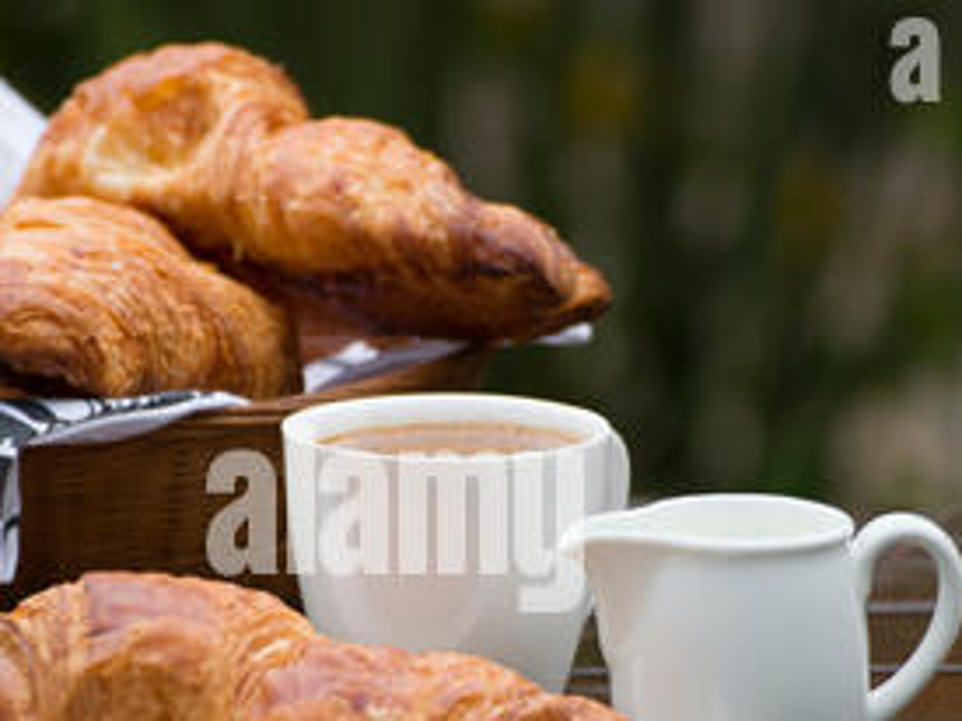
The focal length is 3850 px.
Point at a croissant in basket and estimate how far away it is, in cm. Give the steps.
Pixel: (309, 197)
Edges: (64, 106), (603, 309)
Apparent size = √((603 − 64)² + (309 − 106)²) = 576 px
Actual size ≈ 13.8 cm
Distance from the camera = focal length × actual size / apparent size = 3850 × 13.8 / 576 = 92.2 cm
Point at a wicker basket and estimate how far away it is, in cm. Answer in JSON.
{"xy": [68, 526], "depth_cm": 85.2}
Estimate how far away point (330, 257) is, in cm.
91.3
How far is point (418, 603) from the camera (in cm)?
79.9
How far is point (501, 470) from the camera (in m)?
0.786
